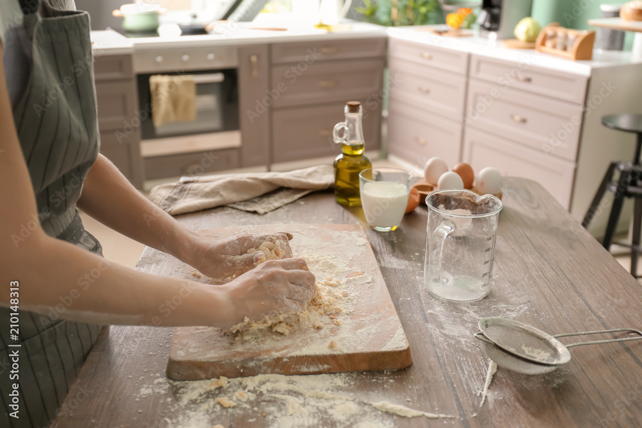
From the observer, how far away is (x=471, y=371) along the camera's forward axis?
734mm

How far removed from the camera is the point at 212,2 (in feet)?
13.2

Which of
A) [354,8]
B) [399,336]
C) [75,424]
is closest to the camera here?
[75,424]

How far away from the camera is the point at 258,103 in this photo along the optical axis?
11.3 ft

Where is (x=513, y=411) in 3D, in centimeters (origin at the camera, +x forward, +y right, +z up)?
(67, 23, -24)

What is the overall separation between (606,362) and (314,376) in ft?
1.30

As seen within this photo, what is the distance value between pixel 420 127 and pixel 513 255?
2.66m

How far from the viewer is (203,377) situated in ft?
2.37

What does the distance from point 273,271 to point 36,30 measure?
0.42 metres

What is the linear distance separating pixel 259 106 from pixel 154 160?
72 centimetres

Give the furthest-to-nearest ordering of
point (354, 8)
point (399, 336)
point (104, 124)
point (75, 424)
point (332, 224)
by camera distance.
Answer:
point (354, 8)
point (104, 124)
point (332, 224)
point (399, 336)
point (75, 424)

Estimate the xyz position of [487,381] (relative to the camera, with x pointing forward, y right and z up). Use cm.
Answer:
(71, 21, -21)

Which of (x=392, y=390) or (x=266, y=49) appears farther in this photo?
(x=266, y=49)

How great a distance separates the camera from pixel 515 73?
9.30 feet

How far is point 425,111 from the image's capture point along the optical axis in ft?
11.6

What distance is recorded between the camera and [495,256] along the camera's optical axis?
3.45 feet

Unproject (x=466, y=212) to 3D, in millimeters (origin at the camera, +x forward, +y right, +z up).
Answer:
(980, 255, 2)

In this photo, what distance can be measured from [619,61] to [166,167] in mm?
2463

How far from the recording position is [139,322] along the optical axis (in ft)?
2.21

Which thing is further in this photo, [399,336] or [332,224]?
[332,224]

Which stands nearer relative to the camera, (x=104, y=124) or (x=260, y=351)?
(x=260, y=351)

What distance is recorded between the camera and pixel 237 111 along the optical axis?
3422 millimetres

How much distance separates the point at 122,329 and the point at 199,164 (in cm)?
268
